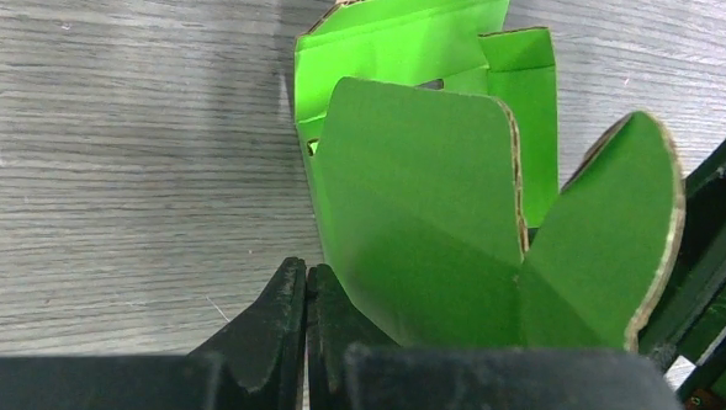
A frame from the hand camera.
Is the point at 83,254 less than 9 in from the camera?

yep

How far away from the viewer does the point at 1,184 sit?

roughly 4.8 in

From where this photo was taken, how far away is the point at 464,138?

roughly 4.3 in

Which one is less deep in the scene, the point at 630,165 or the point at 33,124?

the point at 630,165

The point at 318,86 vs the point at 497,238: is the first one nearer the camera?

nope

